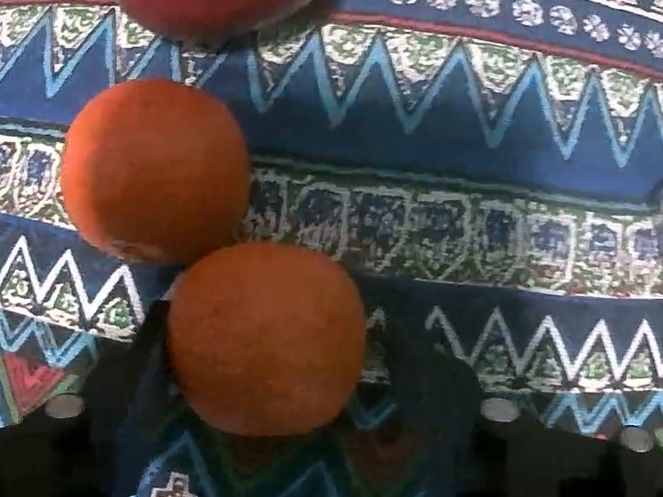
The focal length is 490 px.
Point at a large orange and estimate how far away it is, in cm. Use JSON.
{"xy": [268, 333], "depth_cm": 9.3}
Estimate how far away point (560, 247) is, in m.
0.127
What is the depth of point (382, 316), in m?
0.128
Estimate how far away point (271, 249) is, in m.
0.106
